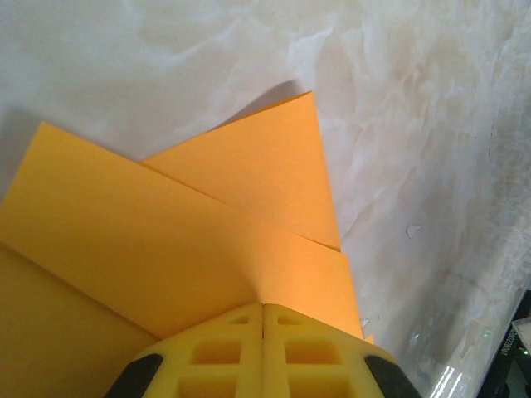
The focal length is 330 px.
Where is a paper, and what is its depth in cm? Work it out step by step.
Pixel: (168, 256)
Edge pixels: (153, 333), (213, 199)
Size in pixels = sqrt((213 - 153)^2 + (333 - 199)^2) = 147 px
Physical size: about 3.3 cm
Depth = focal length * physical size / size in pixels = 330 * 3.3 / 147 = 7.4 cm
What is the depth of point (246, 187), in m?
0.084
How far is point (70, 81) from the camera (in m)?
0.057
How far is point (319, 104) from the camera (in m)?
0.100
